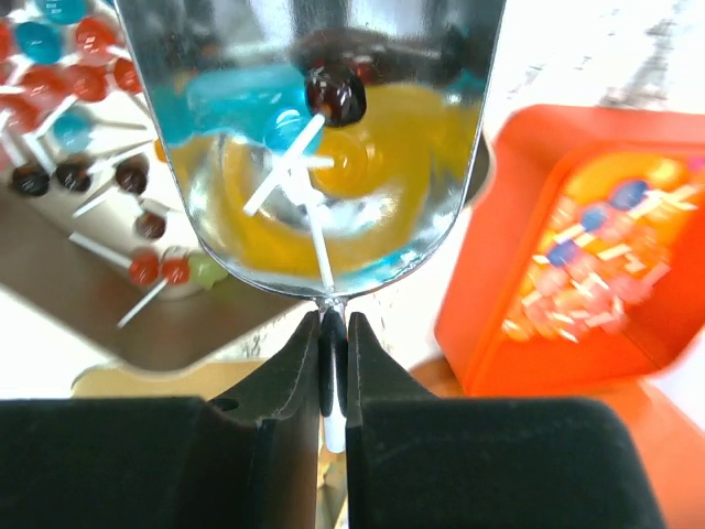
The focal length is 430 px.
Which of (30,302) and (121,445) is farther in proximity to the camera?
(30,302)

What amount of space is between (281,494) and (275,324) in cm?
21.9

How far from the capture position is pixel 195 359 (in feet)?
0.65

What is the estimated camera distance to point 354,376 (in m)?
0.09

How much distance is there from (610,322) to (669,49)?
0.694ft

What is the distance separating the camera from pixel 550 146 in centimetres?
20.2

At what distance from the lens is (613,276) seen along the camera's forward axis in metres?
0.32

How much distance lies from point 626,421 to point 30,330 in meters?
0.38

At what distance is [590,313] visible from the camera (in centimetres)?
34.2

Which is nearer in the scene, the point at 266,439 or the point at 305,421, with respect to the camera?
the point at 266,439

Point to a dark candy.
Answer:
(336, 95)

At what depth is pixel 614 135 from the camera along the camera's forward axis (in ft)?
0.64

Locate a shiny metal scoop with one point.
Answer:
(308, 142)

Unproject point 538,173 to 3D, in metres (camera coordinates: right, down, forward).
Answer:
(0.087, -0.044, 0.204)

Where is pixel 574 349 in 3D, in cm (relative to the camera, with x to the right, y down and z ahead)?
(17.5, 6.6, 34.3)

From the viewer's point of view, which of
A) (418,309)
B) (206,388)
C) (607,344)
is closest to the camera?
(206,388)

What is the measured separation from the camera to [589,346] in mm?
348

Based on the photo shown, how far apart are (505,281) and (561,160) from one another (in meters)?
0.07

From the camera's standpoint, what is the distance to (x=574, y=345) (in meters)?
0.35
